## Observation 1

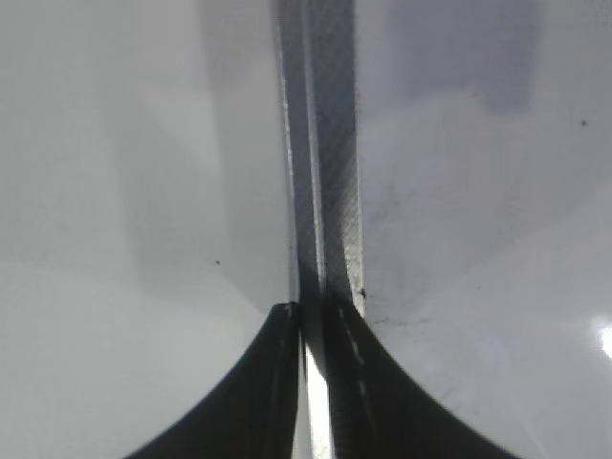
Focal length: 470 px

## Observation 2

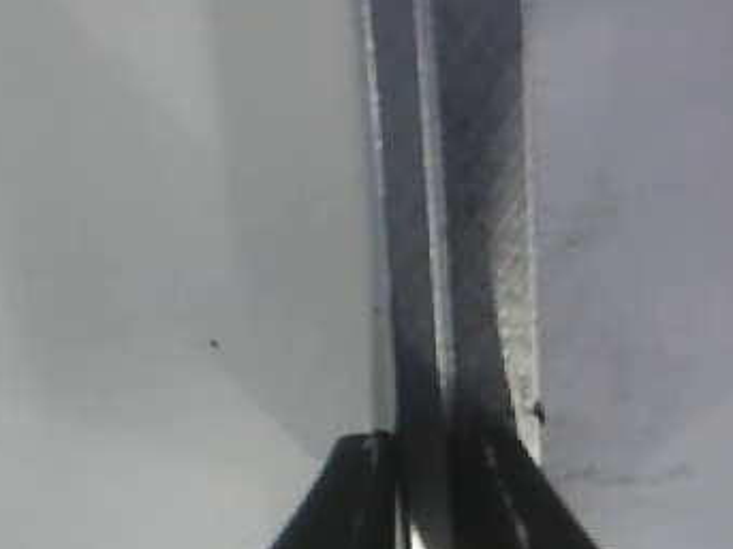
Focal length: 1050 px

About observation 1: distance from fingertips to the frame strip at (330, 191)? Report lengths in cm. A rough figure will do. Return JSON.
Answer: {"estimate_cm": 4}
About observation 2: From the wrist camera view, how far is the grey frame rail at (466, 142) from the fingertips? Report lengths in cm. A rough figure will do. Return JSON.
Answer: {"estimate_cm": 5}
